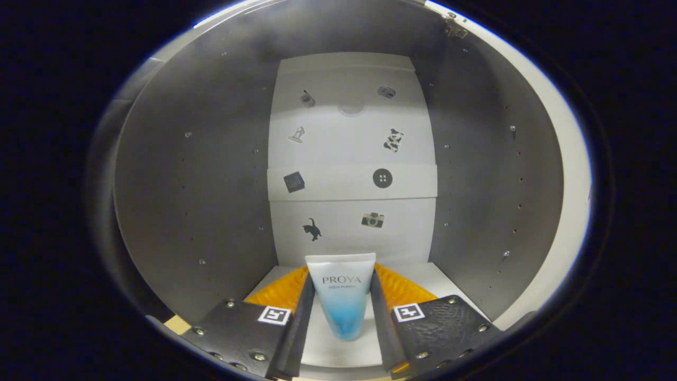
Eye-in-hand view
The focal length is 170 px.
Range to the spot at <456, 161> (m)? 0.239
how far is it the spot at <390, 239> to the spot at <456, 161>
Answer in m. 0.212
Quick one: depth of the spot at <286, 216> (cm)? 33.4
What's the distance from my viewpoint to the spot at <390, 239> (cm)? 33.1
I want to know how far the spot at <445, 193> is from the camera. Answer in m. 0.286
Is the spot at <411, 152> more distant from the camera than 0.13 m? Yes.
